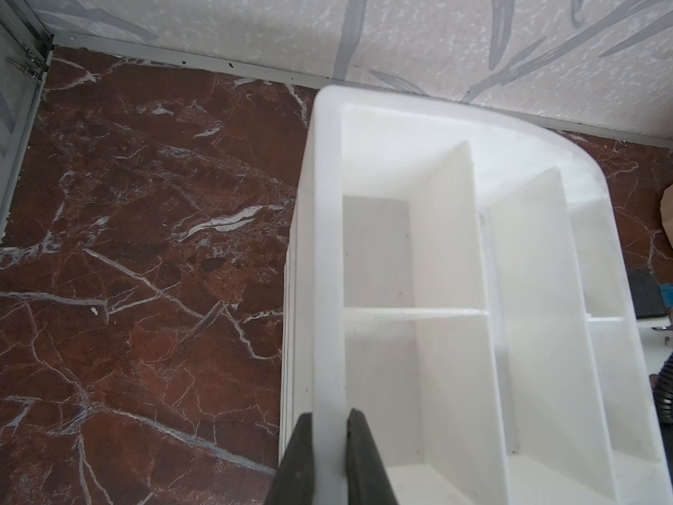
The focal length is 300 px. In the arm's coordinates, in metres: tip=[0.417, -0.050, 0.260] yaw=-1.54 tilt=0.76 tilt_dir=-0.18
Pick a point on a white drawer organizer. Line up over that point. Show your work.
White drawer organizer: pixel (460, 323)
Spot straight below the gripper: (331, 427)
Gap right in the image ≈ 0.057 m
Gap up in the image ≈ 0.031 m
Image right, in the arm's axes = (cos(yaw), sin(yaw)) = (cos(-1.54), sin(-1.54)) = (0.031, -1.000)
Image up, in the arm's axes = (-sin(yaw), cos(yaw)) = (1.000, 0.031)
Move = gap right * image right + gap up * image up = 0.057 * (0.031, -1.000) + 0.031 * (1.000, 0.031) = (0.033, -0.056) m
Goal = tip + move = (0.417, -0.050) + (0.033, -0.056) = (0.450, -0.106) m
Distance to move = sqrt(0.033^2 + (-0.056)^2) = 0.065 m
Lined up before moving (within 0.02 m)? 0.065 >= 0.02, so no
